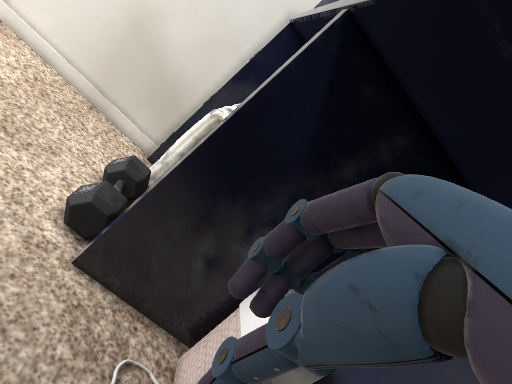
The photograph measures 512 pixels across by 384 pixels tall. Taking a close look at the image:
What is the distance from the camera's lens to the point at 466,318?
71mm

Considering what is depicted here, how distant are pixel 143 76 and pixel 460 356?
1565mm

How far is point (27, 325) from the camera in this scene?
26.59 inches

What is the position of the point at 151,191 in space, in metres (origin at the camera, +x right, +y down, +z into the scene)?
(-0.233, -0.001, 0.786)

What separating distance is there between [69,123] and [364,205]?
134.6cm

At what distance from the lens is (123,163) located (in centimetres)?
112.0

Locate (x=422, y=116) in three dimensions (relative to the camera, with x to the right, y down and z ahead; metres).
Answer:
(0.352, -0.160, 0.745)

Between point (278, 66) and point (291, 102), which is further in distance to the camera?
point (278, 66)

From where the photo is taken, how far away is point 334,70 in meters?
0.698

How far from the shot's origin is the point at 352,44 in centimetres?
67.9

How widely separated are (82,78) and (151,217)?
3.107ft

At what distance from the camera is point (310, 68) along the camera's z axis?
694 mm

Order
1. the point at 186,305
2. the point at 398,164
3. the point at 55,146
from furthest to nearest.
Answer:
the point at 55,146
the point at 186,305
the point at 398,164

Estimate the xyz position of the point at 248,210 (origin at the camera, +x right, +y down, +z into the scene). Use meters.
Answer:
(-0.017, 0.043, 0.817)

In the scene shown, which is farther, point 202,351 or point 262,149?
point 202,351

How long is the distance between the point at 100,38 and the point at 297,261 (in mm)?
1508

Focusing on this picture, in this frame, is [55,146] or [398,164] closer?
[398,164]

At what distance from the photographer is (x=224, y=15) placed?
138.5cm

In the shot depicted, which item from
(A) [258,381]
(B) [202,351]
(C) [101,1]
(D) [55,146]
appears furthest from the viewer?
(C) [101,1]

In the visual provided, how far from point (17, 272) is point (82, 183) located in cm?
41.2

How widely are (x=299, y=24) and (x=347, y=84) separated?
2.180 feet

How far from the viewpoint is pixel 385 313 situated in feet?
0.272

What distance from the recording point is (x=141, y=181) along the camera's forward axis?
113.7 cm
